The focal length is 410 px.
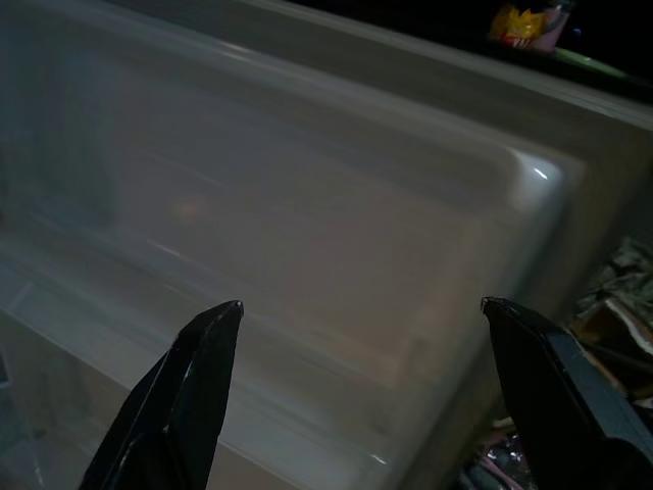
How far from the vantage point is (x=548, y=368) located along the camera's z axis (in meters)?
0.079

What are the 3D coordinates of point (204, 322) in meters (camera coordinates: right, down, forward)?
(-0.028, 0.018, 0.093)

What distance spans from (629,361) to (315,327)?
2.586 ft

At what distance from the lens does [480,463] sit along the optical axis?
0.665 metres

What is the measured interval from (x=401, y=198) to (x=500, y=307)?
14.3 cm

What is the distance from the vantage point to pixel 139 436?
0.218ft

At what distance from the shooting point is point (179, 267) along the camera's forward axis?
0.354 meters

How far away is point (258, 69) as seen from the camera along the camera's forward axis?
0.234 metres

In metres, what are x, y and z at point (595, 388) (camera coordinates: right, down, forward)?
(0.047, 0.026, 0.072)

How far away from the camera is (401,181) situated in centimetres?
23.3

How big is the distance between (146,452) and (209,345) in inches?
0.99

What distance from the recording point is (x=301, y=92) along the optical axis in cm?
22.9

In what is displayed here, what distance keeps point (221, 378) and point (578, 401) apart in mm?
73

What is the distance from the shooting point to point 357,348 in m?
0.302

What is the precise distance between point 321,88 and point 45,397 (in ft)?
1.776

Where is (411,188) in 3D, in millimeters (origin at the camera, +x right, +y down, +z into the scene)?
(47, -29, 232)

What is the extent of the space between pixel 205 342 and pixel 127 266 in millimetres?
327

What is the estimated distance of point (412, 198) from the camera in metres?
0.236
